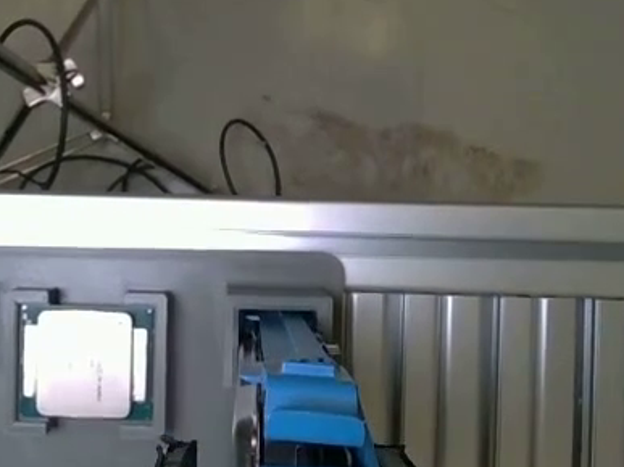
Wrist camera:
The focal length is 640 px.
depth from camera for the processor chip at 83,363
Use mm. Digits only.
248

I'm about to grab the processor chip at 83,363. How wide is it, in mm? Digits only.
54

